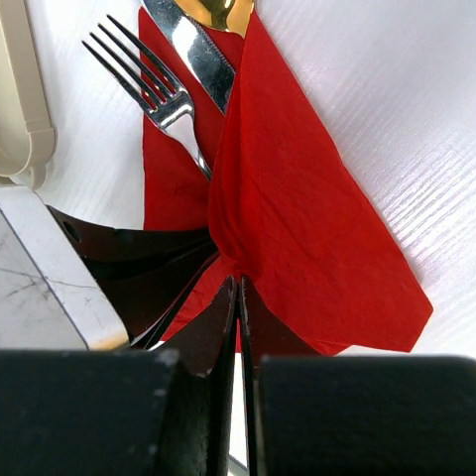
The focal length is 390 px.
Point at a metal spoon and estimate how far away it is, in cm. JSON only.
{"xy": [225, 15], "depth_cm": 18.0}
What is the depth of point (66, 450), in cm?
2.9
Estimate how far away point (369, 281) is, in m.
0.206
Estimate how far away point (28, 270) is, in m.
0.069
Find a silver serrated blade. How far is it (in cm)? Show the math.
Location: (192, 44)
Endpoints: (181, 57), (207, 37)
Size in the image = √((207 − 181)² + (57 − 37)²) = 33 px
True size ≈ 1.7 cm
Distance from the camera = focal length × true size / size in the image = 390 × 1.7 / 33 = 20.1 cm
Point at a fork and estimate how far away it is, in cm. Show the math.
Location: (164, 98)
Endpoints: (144, 110), (179, 79)
Size in the image = √((179 − 144)² + (110 − 79)²) = 47 px
True size ≈ 2.5 cm
Distance from the camera = focal length × true size / size in the image = 390 × 2.5 / 47 = 20.7 cm
